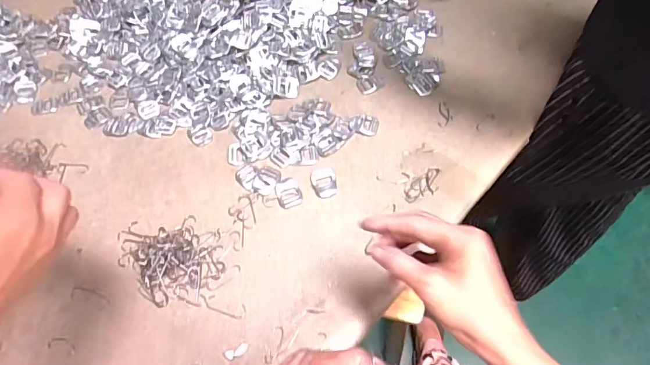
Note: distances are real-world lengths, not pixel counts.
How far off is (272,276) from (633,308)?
1.190m

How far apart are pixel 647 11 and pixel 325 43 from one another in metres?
0.398

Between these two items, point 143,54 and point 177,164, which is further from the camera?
point 143,54

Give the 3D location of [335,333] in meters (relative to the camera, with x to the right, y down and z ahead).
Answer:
(0.010, 0.154, 0.431)

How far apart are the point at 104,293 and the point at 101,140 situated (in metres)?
0.228

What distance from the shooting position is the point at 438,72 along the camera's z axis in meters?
0.615

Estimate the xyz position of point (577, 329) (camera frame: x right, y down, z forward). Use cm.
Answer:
(73.0, 42.6, 122.2)

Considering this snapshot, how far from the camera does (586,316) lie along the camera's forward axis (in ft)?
3.990

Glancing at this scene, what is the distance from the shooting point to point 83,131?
0.606 m

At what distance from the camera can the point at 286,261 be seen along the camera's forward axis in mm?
480

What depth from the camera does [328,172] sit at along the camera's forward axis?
1.756 ft

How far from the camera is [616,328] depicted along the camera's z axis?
116.0cm

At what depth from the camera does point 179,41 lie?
0.646 m

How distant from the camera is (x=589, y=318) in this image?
1208 millimetres

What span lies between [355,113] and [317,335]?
301mm

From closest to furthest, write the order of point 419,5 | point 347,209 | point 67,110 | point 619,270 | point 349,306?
1. point 349,306
2. point 347,209
3. point 67,110
4. point 419,5
5. point 619,270

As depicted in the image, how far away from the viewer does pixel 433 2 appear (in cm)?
70.5

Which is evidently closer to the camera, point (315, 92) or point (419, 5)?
point (315, 92)

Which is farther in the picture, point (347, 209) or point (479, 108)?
point (479, 108)

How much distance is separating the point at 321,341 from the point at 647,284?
3.922 ft

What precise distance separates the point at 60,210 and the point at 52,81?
46.5 centimetres

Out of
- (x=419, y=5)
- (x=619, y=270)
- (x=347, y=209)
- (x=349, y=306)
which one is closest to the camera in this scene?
(x=349, y=306)

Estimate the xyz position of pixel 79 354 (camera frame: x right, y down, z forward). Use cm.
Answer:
(-25.7, 18.0, 44.4)
